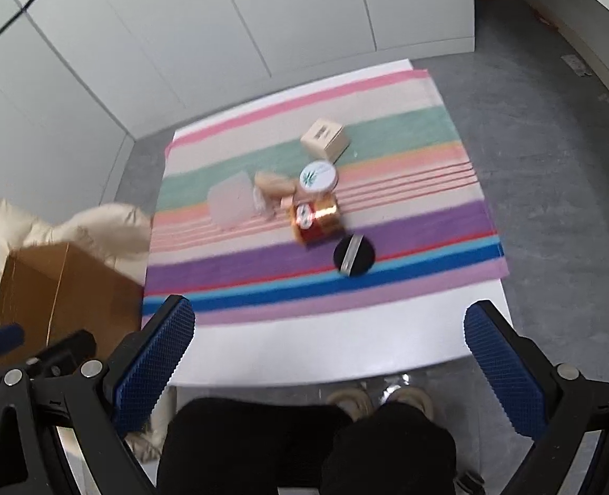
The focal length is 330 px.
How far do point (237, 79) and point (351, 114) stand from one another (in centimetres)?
98.6

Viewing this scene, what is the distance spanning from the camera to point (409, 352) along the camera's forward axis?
14.20 inches

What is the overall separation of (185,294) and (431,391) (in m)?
0.631

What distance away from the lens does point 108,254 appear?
64.5cm

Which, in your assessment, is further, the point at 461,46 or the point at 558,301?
the point at 461,46

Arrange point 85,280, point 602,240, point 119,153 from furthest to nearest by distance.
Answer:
1. point 119,153
2. point 602,240
3. point 85,280

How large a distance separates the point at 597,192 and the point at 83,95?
2.198m

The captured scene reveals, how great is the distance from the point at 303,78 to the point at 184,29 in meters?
0.572

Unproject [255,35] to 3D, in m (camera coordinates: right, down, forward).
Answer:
(-0.210, -0.833, 1.087)

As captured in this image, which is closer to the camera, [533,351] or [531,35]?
[533,351]

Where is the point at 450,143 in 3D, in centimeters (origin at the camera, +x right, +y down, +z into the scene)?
(22.5, -15.7, 44.8)

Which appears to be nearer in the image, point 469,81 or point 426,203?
point 426,203

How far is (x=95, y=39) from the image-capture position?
99.3cm

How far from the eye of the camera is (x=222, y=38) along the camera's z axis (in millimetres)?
1088

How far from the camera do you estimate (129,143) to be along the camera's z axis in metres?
1.577

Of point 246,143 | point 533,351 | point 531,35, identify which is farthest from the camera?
point 531,35

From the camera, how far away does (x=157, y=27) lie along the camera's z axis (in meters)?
1.003

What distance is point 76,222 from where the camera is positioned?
58.2 centimetres

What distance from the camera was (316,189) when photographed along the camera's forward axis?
1.561ft

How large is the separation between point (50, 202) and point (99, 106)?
600 millimetres

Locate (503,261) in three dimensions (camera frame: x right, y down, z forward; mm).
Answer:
(250, 25, 358)

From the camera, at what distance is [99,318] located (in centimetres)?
42.5

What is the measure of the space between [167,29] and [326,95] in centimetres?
95.5
